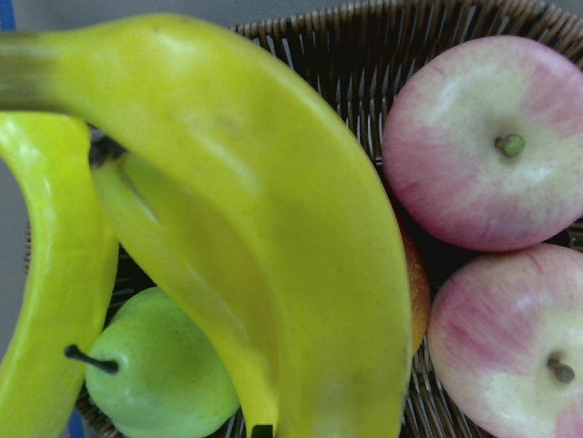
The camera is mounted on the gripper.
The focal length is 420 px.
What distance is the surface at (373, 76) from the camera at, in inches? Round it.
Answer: Close to 8 in.
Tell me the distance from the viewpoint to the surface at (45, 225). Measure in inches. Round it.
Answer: Around 7 in.
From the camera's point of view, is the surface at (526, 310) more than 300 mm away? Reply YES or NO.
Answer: NO
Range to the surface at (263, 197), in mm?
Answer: That's 91 mm.
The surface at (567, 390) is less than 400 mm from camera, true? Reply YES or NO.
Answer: YES
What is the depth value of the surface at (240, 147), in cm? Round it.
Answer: Somewhere near 9 cm.
